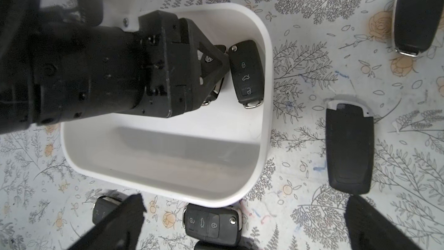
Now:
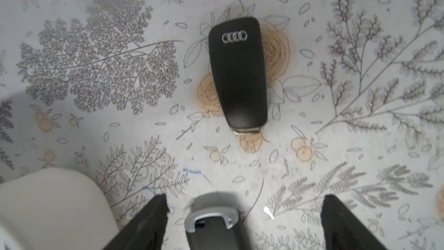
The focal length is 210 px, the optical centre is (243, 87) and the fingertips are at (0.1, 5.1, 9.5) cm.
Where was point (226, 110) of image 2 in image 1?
[397, 34]
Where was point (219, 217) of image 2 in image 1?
[359, 107]
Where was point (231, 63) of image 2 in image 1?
[416, 1]
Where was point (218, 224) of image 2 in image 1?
[357, 111]
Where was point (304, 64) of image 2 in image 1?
out of view
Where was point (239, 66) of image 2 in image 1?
[422, 5]
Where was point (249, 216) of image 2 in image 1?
[377, 123]
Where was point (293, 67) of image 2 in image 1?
out of view
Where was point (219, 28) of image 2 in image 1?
out of view
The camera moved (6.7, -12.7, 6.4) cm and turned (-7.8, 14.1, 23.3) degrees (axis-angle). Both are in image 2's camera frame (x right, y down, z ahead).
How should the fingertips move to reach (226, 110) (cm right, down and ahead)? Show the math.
Match in image 1: (397, 34)
Lens distortion: small
Without the rotation = (397, 34) rotated by (7.8, -14.1, -23.3) degrees = (301, -33)
Shift in y = -33 - 110 = -143 px
Pixels from centre = -33 - 87 = -120 px
Depth = (focal length · move down - pixels from centre · move ahead) / shift = (210 · (-12.7) - (-120) · 6.4) / (-143) = (-2667 - (-768)) / (-143) = -1899 / (-143) = 13.3 cm
Right of the camera = (x - centre x) · depth / focal length = (226 - 243) · 13.3 / 210 = -1.1 cm
Down from the camera = (y - centre y) · depth / focal length = (110 - 87) · 13.3 / 210 = 1.5 cm
Offset = (right, down, depth) - fingertips = (-1.1, 1.5, 13.3) - (0.1, 5.1, 9.5) = (-1.2, -3.6, 3.8) cm
Would closing now pinch that exact spot? no
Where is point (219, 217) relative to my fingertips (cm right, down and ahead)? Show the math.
Match in image 1: (359, 107)
Lens distortion: small
Without the rotation = (359, 107) rotated by (7.8, -14.1, -23.3) degrees = (294, 45)
Shift in y = 45 - 217 = -172 px
Pixels from centre = 45 - 87 = -42 px
Depth = (focal length · move down - pixels from centre · move ahead) / shift = (210 · (-12.7) - (-42) · 6.4) / (-172) = (-2667 - (-268.8)) / (-172) = -2398.2 / (-172) = 13.9 cm
Right of the camera ≈ -1.6 cm
Down from the camera ≈ 8.0 cm
Offset = (right, down, depth) - fingertips = (-1.6, 8.0, 13.9) - (0.1, 5.1, 9.5) = (-1.7, 2.9, 4.4) cm
Would closing now pinch that exact spot? no
